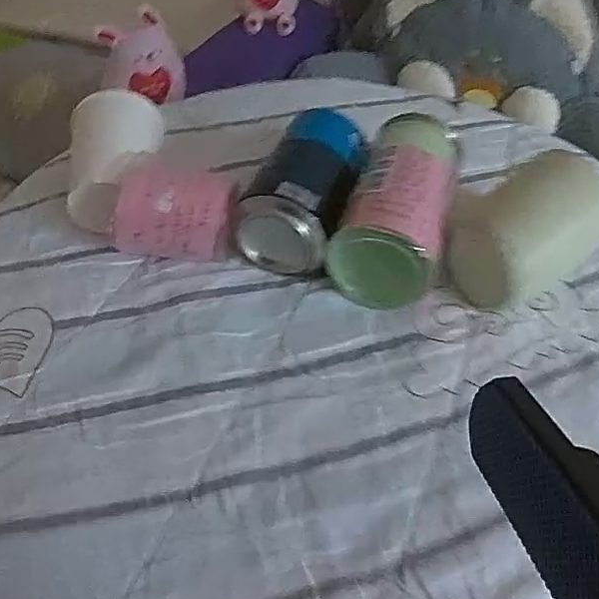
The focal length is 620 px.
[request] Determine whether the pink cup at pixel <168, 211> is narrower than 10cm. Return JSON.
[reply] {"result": true}
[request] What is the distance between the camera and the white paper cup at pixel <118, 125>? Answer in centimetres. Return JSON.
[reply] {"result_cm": 42.8}
